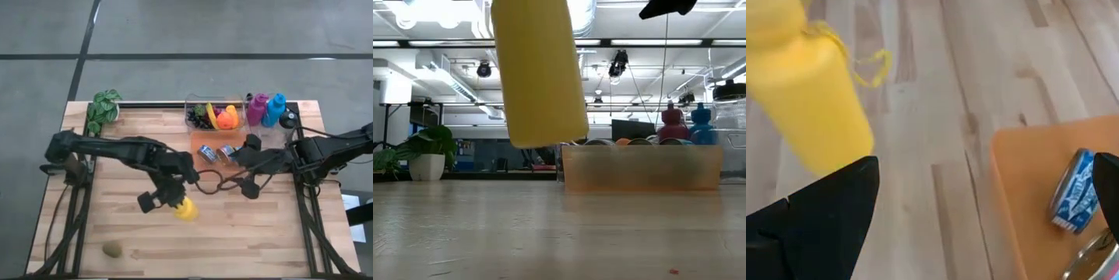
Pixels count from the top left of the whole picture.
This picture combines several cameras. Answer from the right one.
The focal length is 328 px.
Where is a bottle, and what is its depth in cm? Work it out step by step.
Location: (799, 89)
Opposite edges: (750, 93), (844, 46)
Apparent size = sqrt((844 - 750)^2 + (93 - 46)^2) = 105 px
Physical size ≈ 7.2 cm
Depth = focal length * physical size / apparent size = 328 * 7.2 / 105 = 22.5 cm
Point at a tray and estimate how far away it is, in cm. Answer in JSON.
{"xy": [1030, 180], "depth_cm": 38.4}
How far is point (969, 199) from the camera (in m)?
0.371
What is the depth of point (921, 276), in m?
0.327
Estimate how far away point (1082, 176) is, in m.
0.302
